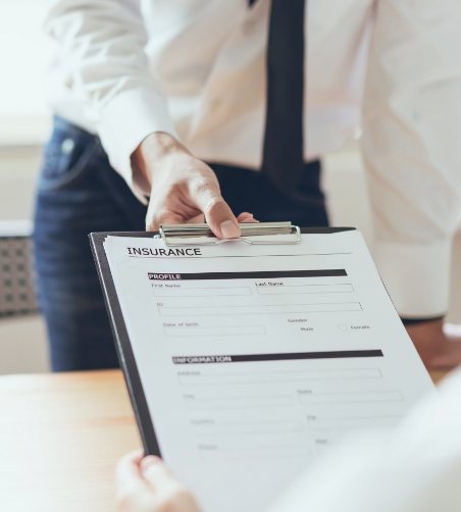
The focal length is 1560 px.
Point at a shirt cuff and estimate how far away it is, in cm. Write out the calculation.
Position in the image: (132, 129)
Edge pixels: (120, 173), (143, 89)
Apparent span = √((143 - 120)² + (173 - 89)²) = 87 px
True span ≈ 8.8 cm
Depth = focal length × true span / apparent span = 1560 × 8.8 / 87 = 157.8 cm
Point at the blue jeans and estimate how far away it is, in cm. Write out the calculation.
Position in the image: (116, 209)
Edge pixels: (37, 270), (318, 162)
Apparent span = √((318 - 37)² + (270 - 162)²) = 301 px
True span ≈ 35.6 cm
Depth = focal length × true span / apparent span = 1560 × 35.6 / 301 = 184.5 cm
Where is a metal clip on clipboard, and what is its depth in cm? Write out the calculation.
Position in the image: (246, 236)
Edge pixels: (160, 236), (300, 233)
Apparent span = √((300 - 160)² + (236 - 233)²) = 140 px
True span ≈ 11.7 cm
Depth = focal length × true span / apparent span = 1560 × 11.7 / 140 = 130.4 cm
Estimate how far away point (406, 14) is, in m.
1.692
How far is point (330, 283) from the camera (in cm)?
128.4
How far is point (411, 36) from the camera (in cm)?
169.3
